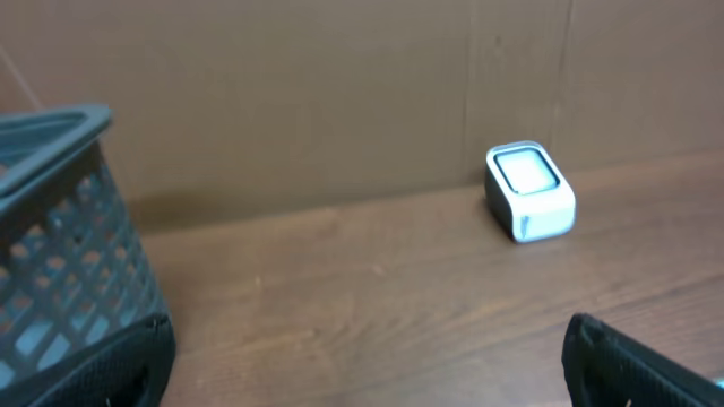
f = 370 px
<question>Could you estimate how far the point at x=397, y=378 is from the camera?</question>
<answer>around 37.6 cm</answer>
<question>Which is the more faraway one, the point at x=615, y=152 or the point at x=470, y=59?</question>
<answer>the point at x=615, y=152</answer>
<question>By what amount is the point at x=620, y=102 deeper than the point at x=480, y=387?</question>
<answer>around 22.6 cm</answer>
